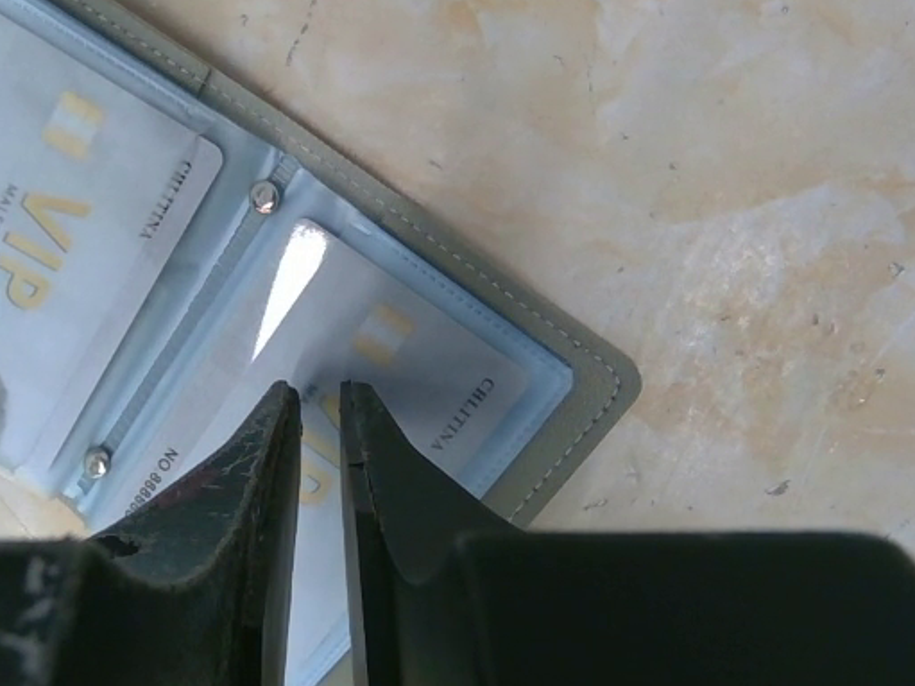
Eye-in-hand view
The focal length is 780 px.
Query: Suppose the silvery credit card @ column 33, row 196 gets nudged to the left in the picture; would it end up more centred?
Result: No
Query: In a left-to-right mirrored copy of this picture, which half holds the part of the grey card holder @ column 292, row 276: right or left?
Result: Right
